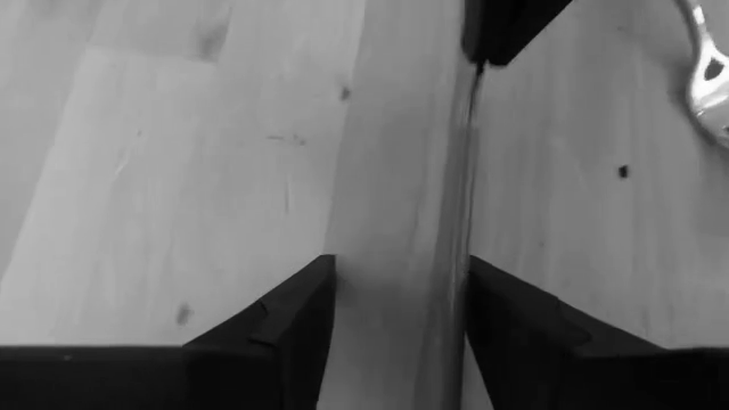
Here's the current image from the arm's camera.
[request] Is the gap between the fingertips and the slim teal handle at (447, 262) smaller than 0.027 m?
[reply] Yes
